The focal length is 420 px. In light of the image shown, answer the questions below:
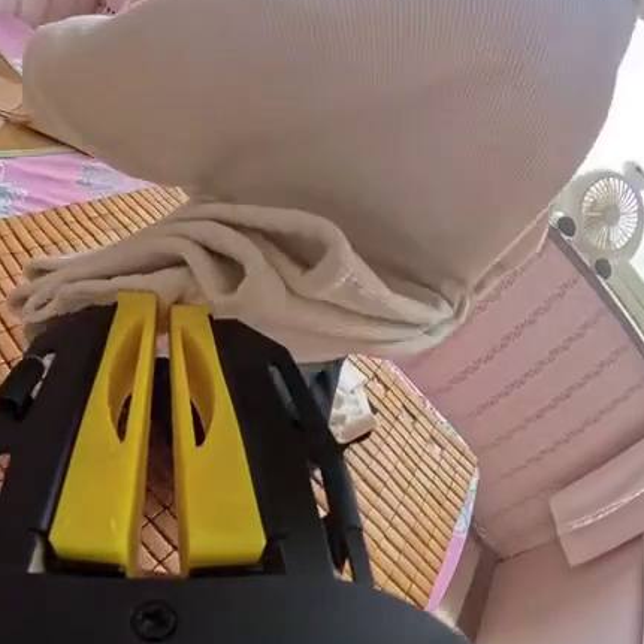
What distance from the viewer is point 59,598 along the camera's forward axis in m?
0.042

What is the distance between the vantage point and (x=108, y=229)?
0.681 meters

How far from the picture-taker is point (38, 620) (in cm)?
3.9

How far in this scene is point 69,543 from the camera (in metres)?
0.053

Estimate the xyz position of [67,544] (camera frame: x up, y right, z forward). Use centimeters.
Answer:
(-3.7, -3.7, 5.3)

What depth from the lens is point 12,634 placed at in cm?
3.6

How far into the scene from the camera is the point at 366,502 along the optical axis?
0.670 m

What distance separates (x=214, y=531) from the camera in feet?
0.210

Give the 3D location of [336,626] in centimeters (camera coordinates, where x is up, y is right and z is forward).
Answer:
(-4.2, 0.5, 5.2)

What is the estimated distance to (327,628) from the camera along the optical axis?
0.052 metres

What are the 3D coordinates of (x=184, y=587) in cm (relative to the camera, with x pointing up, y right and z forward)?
(-3.8, -1.6, 5.0)

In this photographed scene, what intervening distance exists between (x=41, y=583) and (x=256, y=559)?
0.111 feet

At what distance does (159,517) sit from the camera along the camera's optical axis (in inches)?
17.12
